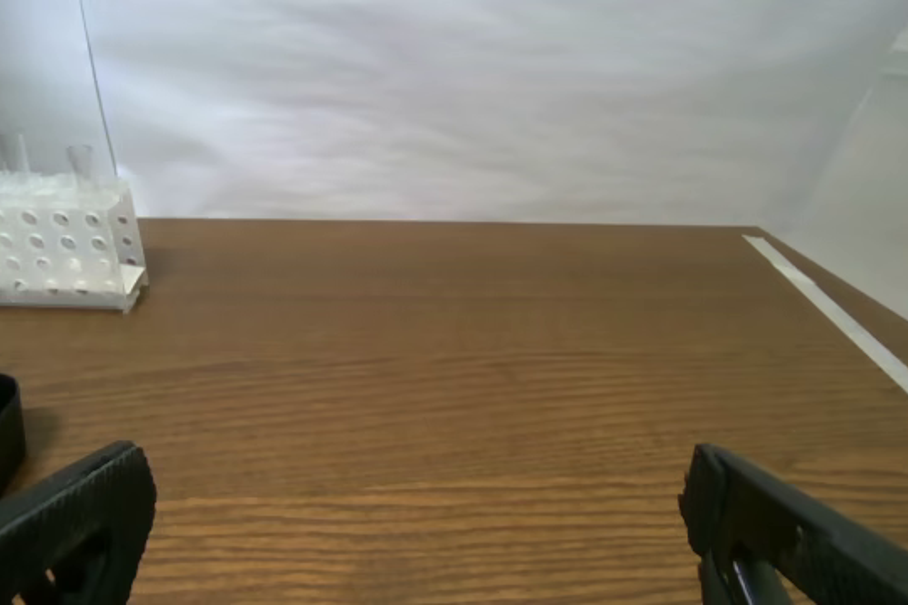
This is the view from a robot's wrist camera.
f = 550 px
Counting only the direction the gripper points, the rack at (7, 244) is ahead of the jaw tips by twenty-seven centimetres.
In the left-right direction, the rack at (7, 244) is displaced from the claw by thirty-two centimetres to the left.
